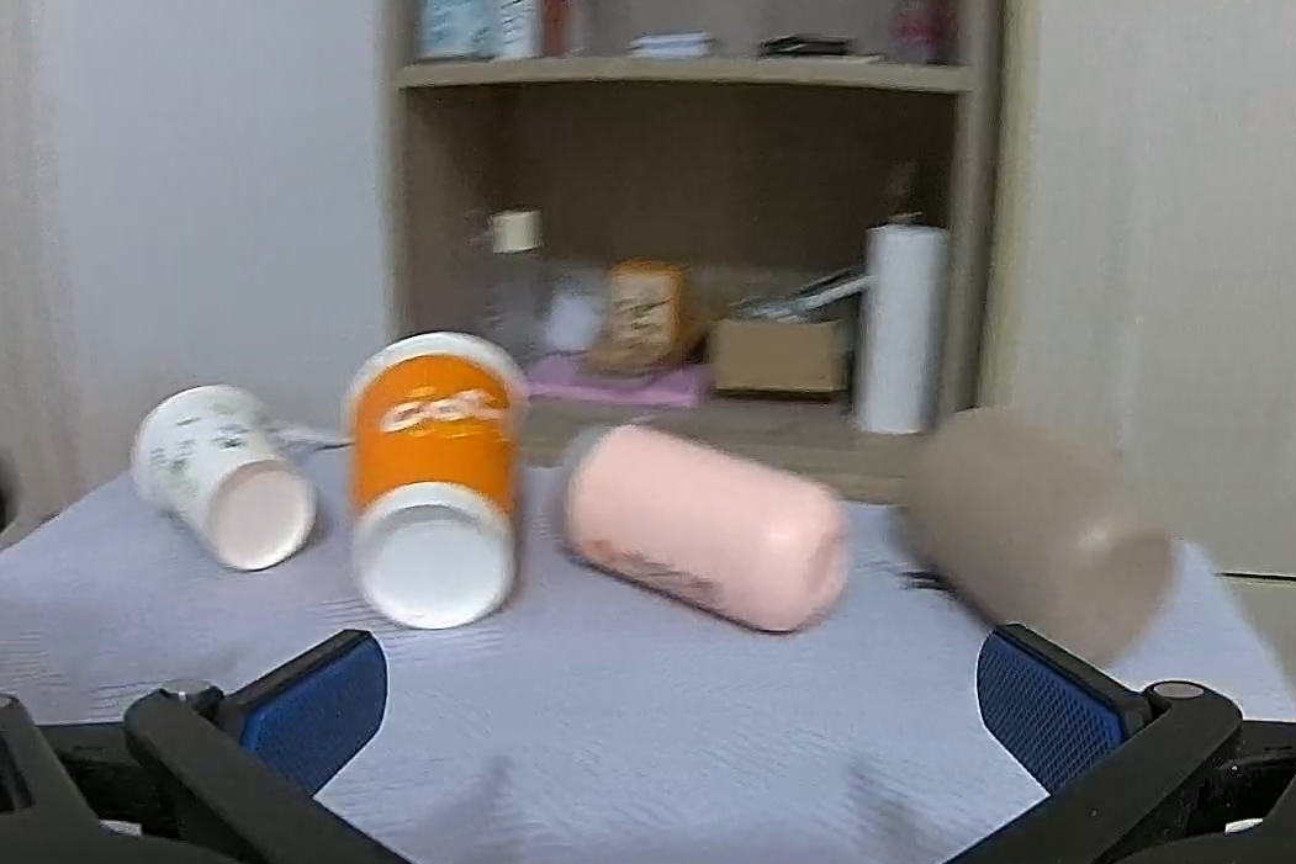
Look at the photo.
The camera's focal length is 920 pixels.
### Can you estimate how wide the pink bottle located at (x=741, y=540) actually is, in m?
Around 0.059 m, I'd say.

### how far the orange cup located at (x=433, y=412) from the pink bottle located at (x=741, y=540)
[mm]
141 mm or so.

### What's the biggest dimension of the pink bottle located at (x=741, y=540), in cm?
It comes to about 11.9 cm.

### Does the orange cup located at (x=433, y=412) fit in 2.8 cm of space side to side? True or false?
False.

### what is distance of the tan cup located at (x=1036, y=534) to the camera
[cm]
Roughly 32.1 cm from the viewpoint.

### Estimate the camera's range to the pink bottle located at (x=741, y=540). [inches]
That's 13.3 in.

